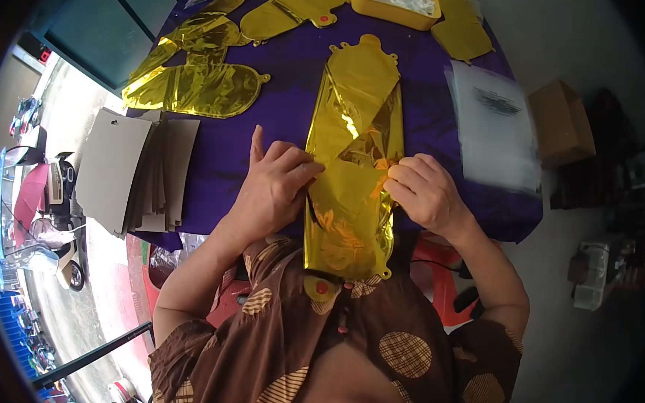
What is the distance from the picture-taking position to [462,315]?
584mm

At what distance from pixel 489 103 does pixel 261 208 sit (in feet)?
1.475

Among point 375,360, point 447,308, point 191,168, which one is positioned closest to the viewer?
point 375,360

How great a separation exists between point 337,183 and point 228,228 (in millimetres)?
155

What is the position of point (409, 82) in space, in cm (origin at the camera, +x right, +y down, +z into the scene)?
(14.9, -20.5, 33.1)

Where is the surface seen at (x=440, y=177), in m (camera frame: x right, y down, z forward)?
(0.148, -0.031, 0.257)

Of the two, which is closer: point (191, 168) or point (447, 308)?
point (191, 168)

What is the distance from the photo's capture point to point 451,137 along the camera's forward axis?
32.4 centimetres

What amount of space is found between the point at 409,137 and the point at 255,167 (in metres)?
0.231

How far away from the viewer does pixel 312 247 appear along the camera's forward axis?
0.256m

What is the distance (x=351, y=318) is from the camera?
0.217 metres

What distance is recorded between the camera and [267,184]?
245mm

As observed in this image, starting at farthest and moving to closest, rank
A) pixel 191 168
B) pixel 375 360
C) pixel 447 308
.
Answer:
pixel 447 308 → pixel 191 168 → pixel 375 360

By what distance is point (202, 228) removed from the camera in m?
0.318

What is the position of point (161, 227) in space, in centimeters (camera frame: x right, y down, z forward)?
(-25.4, 4.1, 28.9)

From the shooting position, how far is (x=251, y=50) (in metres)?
0.338

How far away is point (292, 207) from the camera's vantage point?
27.2 cm

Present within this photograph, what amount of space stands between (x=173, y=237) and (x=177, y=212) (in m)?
0.321

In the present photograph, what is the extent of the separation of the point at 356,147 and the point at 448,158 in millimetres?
157

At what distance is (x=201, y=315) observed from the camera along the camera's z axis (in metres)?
0.296

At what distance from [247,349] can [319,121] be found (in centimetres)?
30.8
